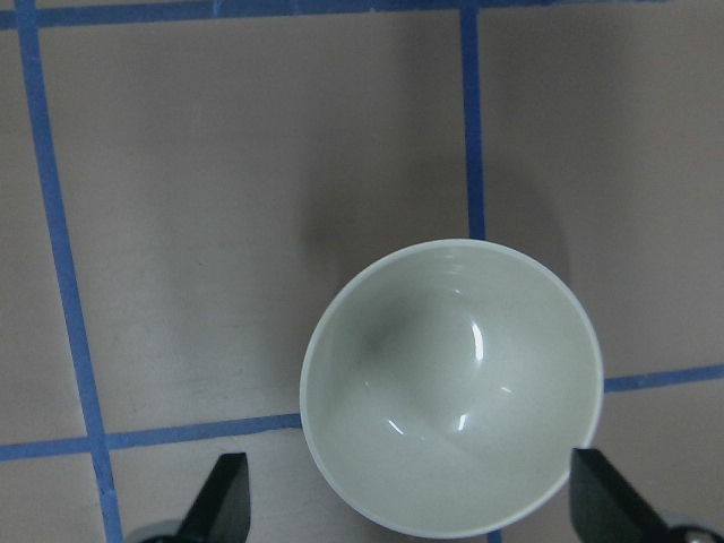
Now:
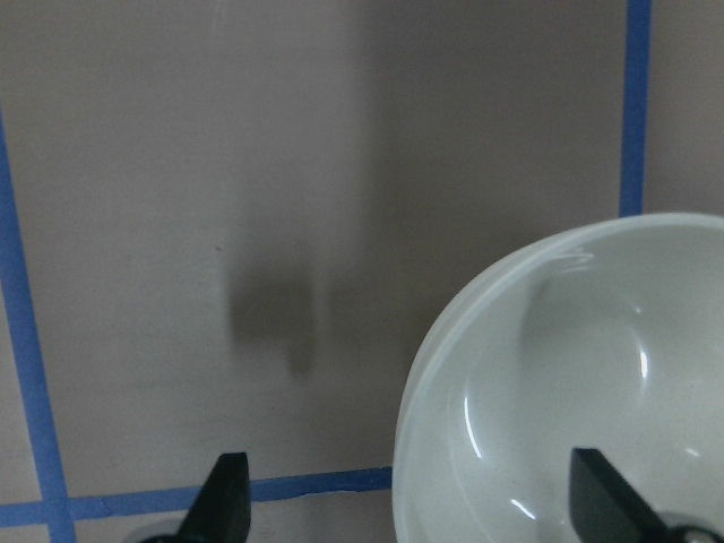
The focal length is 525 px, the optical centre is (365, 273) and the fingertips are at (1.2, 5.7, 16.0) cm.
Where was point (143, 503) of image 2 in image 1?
[154, 437]
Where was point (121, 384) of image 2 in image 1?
[139, 355]
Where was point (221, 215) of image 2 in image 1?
[201, 241]
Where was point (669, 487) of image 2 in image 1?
[492, 414]
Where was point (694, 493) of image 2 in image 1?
[506, 417]
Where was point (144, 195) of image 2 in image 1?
[150, 230]
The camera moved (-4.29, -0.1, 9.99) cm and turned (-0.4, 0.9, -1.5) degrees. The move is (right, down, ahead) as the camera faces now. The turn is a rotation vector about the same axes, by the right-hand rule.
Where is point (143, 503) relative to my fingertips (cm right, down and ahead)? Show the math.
Same point in image 1: (154, 437)
Lens distortion: small
Without the rotation = (154, 437) rotated by (0.4, -0.9, 1.5) degrees = (141, 428)
Disparity in y = 428 - 503 = -75 px
Pixels from centre = 428 - 273 = 155 px
Depth = (focal length · move down - pixels from centre · move ahead) / disparity = (525 · (-0.1) - 155 · 9.99) / (-75) = (-52.5 - 1548.45) / (-75) = -1600.95 / (-75) = 21.3 cm
Right of the camera = (x - centre x) · depth / focal length = (143 - 365) · 21.3 / 525 = -9.0 cm
Down from the camera = (y - centre y) · depth / focal length = (503 - 273) · 21.3 / 525 = 9.3 cm
Offset = (right, down, depth) - fingertips = (-9.0, 9.3, 21.3) - (1.2, 5.7, 16.0) = (-10.2, 3.6, 5.3) cm
Between the fingers? no
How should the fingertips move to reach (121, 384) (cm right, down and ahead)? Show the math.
Same point in image 1: (139, 355)
Lens distortion: small
Without the rotation = (139, 355) rotated by (0.4, -0.9, 1.5) degrees = (127, 346)
Disparity in y = 346 - 384 = -38 px
Pixels from centre = 346 - 273 = 73 px
Depth = (focal length · move down - pixels from centre · move ahead) / disparity = (525 · (-0.1) - 73 · 9.99) / (-38) = (-52.5 - 729.27) / (-38) = -781.77 / (-38) = 20.6 cm
Right of the camera = (x - centre x) · depth / focal length = (121 - 365) · 20.6 / 525 = -9.6 cm
Down from the camera = (y - centre y) · depth / focal length = (384 - 273) · 20.6 / 525 = 4.4 cm
Offset = (right, down, depth) - fingertips = (-9.6, 4.4, 20.6) - (1.2, 5.7, 16.0) = (-10.8, -1.3, 4.6) cm
Between the fingers? no
